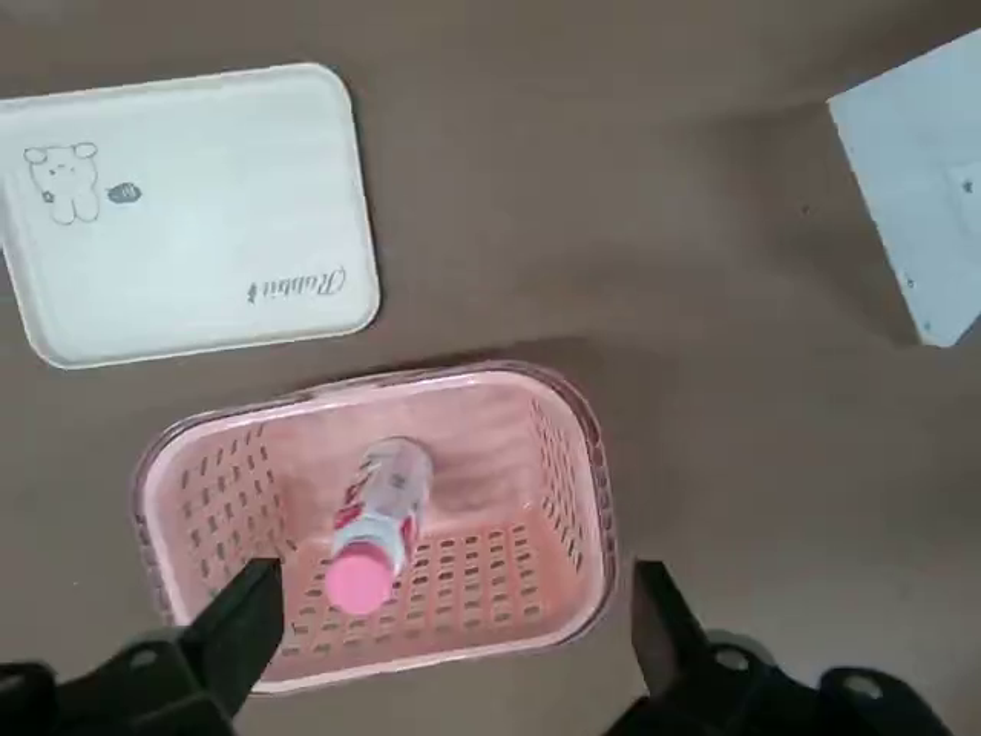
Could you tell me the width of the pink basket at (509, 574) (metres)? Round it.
0.20 metres.
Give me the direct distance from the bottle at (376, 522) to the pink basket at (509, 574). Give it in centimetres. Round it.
14 centimetres.
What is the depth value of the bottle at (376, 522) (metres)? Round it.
0.38 metres.
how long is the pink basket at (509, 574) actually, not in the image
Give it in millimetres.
299 millimetres.
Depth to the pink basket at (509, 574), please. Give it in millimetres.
475 millimetres.
